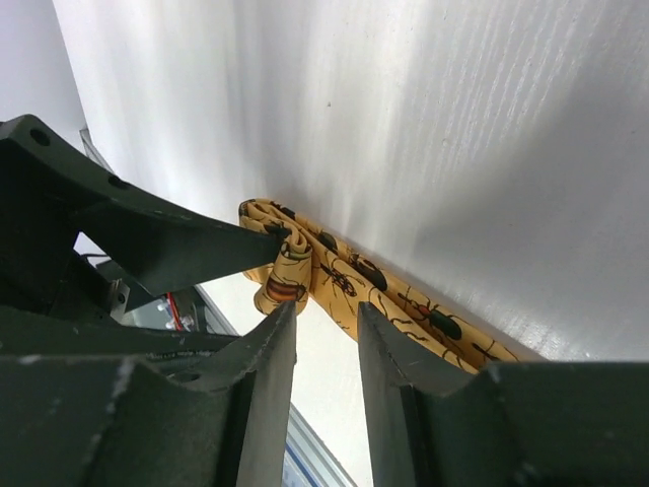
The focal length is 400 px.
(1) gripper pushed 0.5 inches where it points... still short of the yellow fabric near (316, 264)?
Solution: Yes
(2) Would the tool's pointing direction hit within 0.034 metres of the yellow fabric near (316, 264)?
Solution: Yes
